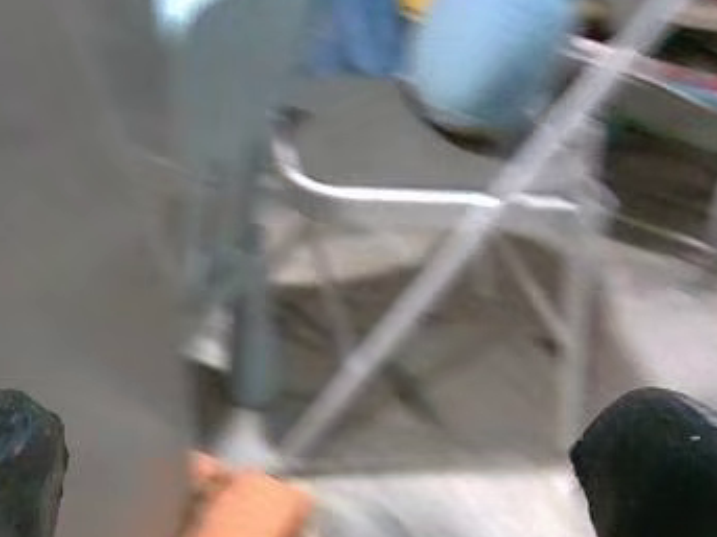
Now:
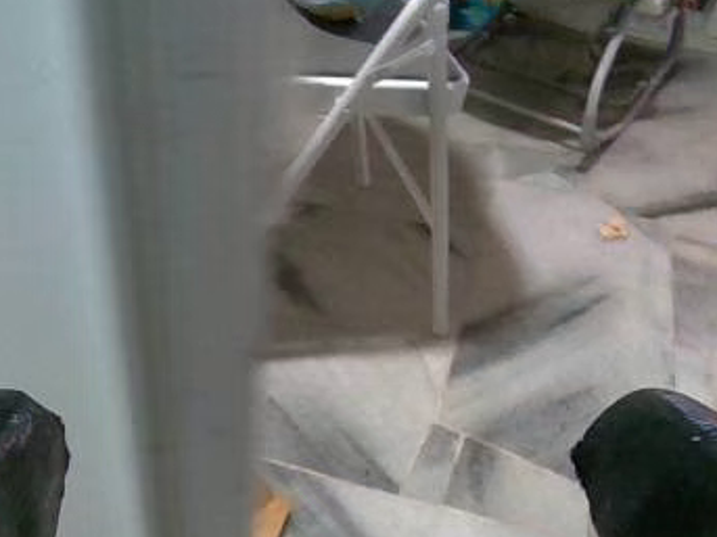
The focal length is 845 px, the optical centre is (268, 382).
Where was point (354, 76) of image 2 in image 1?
[486, 191]
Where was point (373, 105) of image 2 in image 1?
[510, 222]
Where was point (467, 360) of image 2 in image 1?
hidden
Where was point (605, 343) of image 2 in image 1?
out of view
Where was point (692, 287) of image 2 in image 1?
out of view
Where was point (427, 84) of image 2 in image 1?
[566, 203]
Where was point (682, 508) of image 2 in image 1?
on the gripper
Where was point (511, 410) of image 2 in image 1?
out of view
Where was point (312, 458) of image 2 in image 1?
out of view
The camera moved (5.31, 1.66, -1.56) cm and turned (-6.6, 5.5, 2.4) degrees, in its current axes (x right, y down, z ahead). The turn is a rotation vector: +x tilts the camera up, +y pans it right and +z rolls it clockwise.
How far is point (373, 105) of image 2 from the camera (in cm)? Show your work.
In image 1: (510, 222)
Lens distortion: small
Corrected for the turn = (510, 222) rotated by (6.6, -5.5, -2.4) degrees = (421, 115)
Shift in x = 421 - 373 = 48 px
Pixels from centre = 421 - 268 = 153 px
Depth = (focal length · move right - pixels from centre · move ahead) / shift = (845 · 5.31 - 153 · (-1.56)) / 48 = (4486.95 - (-238.68)) / 48 = 4725.63 / 48 = 98.5 cm
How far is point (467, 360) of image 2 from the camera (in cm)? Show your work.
In image 1: hidden, so can't triangulate
Depth ≈ 123.3 cm
